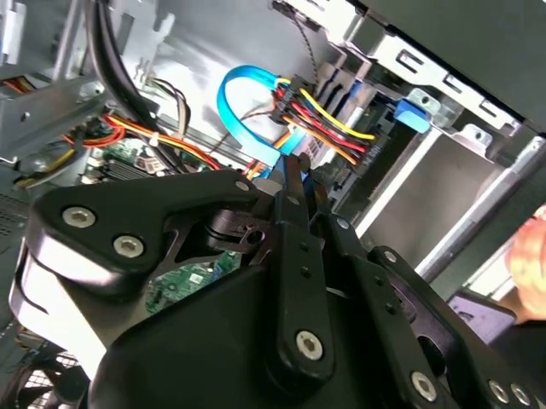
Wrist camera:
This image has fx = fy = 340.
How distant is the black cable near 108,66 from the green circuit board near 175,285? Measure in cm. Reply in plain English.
Looks like 26.7 cm.
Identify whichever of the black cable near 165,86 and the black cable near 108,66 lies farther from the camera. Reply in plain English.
The black cable near 165,86 is more distant.
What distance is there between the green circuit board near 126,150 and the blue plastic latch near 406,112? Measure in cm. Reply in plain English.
Around 24.8 cm.
